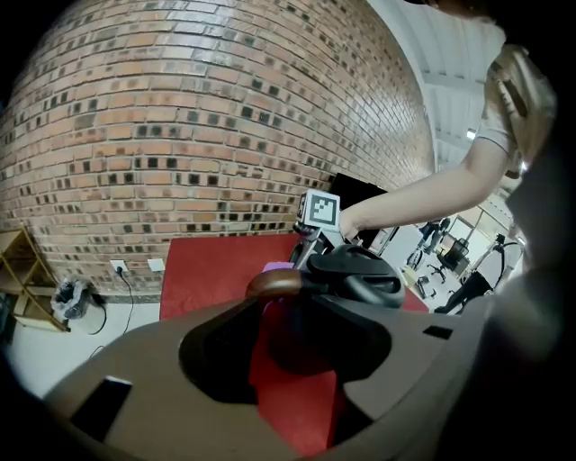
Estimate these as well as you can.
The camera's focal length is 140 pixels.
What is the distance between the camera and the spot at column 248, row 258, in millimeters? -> Looks like 385 millimeters.
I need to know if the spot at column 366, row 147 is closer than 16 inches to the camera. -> no
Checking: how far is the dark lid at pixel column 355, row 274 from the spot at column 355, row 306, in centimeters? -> Approximately 4.1 centimeters.
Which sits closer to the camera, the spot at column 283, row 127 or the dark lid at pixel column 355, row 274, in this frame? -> That would be the dark lid at pixel column 355, row 274.
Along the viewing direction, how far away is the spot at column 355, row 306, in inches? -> Approximately 2.6 inches.
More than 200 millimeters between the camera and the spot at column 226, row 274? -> yes
